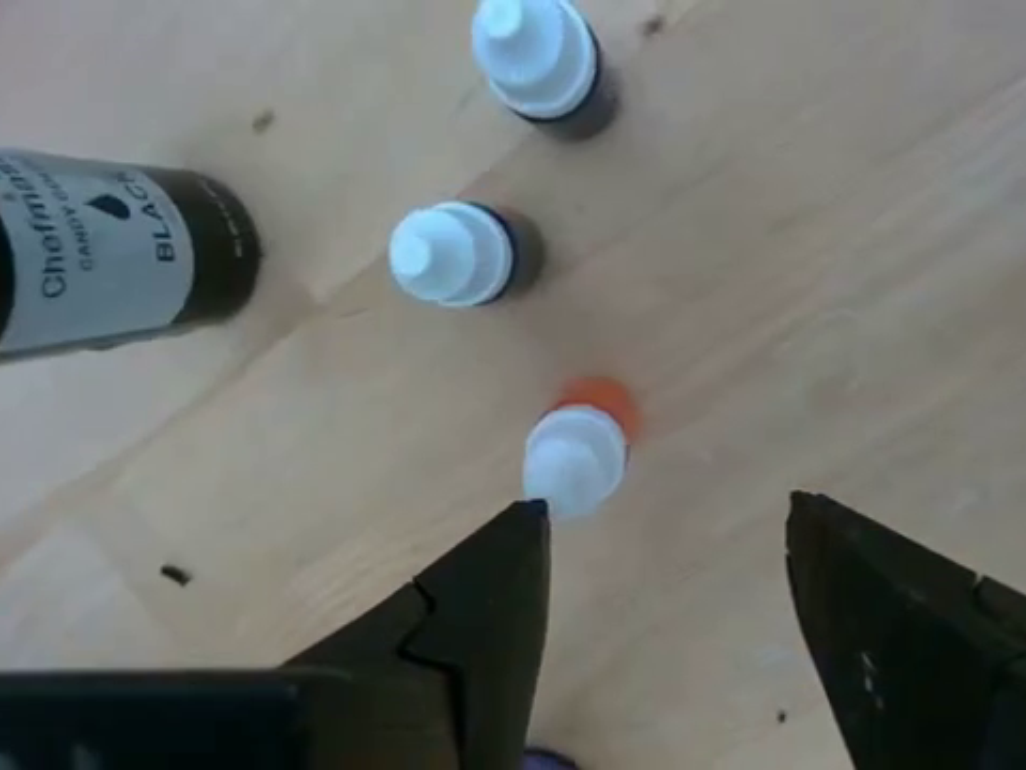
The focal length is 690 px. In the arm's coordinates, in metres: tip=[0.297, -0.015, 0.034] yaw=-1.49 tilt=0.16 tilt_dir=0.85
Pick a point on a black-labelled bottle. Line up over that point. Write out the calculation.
Black-labelled bottle: at (67, 244)
Where the gripper would land: (666, 435)
Error right in the picture ≈ -0.092 m
Error up in the picture ≈ 0.043 m
Picture right, in the arm's axes = (cos(yaw), sin(yaw)) = (cos(-1.49), sin(-1.49)) = (0.081, -0.997)
Picture up, in the arm's axes = (-sin(yaw), cos(yaw)) = (0.997, 0.081)
Move = error right × picture right + error up × picture up = -0.092 × (0.081, -0.997) + 0.043 × (0.997, 0.081) = (0.035, 0.095) m
Target = tip + move = (0.297, -0.015) + (0.035, 0.095) = (0.332, 0.080) m
Length of the move = √(0.035² + 0.095²) = 0.101 m
Lined up before the move (within 0.02 m)? 0.101 ≥ 0.02, so no
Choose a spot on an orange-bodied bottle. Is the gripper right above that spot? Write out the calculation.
Orange-bodied bottle: at (576, 454)
Where the gripper would land: (666, 435)
Error right in the picture ≈ -0.014 m
Error up in the picture ≈ 0.009 m (measured parallel to the ground, though from here the point appears below the landing spot)
Picture right, in the arm's axes = (cos(yaw), sin(yaw)) = (cos(-1.49), sin(-1.49)) = (0.081, -0.997)
Picture up, in the arm's axes = (-sin(yaw), cos(yaw)) = (0.997, 0.081)
Move = error right × picture right + error up × picture up = -0.014 × (0.081, -0.997) + 0.009 × (0.997, 0.081) = (0.008, 0.015) m
Target = tip + move = (0.297, -0.015) + (0.008, 0.015) = (0.305, 0.000) m
Length of the move = √(0.008² + 0.015²) = 0.017 m
Lined up (within 0.02 m)? 0.017 < 0.02, so yes
